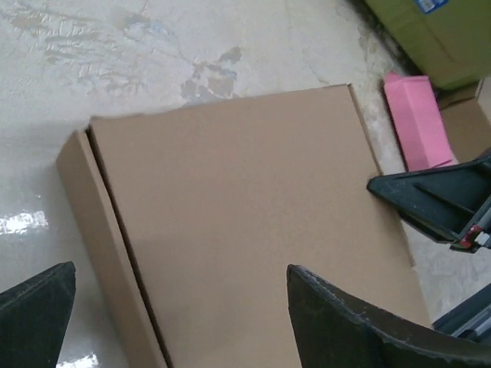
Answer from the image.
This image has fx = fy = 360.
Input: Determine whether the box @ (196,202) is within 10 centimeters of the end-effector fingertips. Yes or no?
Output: Yes
